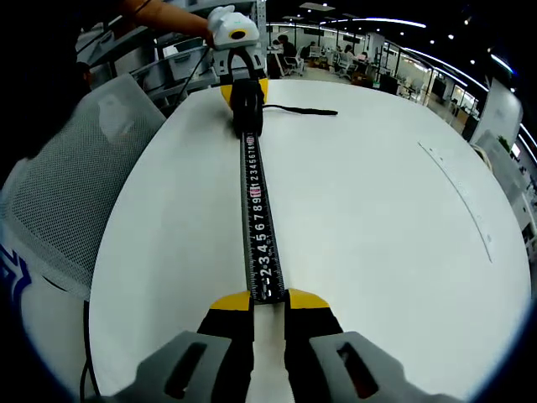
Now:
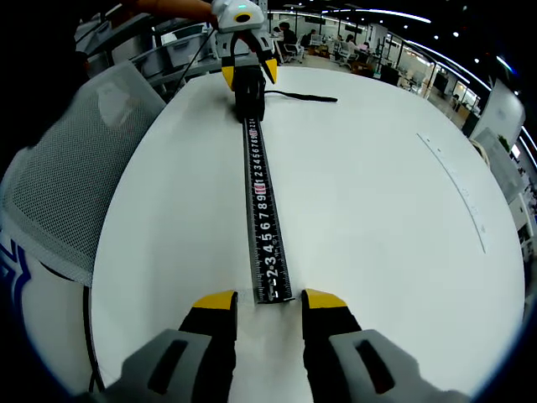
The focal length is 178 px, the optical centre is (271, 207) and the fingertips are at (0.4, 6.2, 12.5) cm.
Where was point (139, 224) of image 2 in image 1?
[138, 238]
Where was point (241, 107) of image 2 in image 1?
[238, 121]
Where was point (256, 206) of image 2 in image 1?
[251, 209]
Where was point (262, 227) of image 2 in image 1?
[256, 228]
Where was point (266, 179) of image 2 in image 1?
[261, 182]
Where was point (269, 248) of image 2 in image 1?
[263, 248]
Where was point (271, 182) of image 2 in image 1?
[266, 185]
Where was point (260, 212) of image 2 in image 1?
[255, 214]
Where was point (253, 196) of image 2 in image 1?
[248, 199]
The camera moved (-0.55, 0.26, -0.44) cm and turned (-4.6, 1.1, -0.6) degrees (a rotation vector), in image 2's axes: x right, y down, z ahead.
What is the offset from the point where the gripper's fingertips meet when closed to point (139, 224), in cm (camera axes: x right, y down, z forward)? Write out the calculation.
In image 1: (138, 238)
Lens distortion: too large to triangulate
Depth by eye ~ 15.5 cm
Right of the camera ~ -14.5 cm
Down from the camera ~ 1.9 cm
Offset = (right, down, depth) - fingertips = (-14.5, 1.9, 15.5) - (0.4, 6.2, 12.5) = (-14.9, -4.3, 3.0) cm
Is that point where the fingertips would close? no
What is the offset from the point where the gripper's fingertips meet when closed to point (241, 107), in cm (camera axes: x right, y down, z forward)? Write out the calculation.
In image 1: (238, 121)
Lens distortion: too large to triangulate
Depth by eye ~ 23.0 cm
Right of the camera ~ -4.5 cm
Down from the camera ~ -14.9 cm
Offset = (right, down, depth) - fingertips = (-4.5, -14.9, 23.0) - (0.4, 6.2, 12.5) = (-4.9, -21.1, 10.5) cm
Is that point where the fingertips would close? no
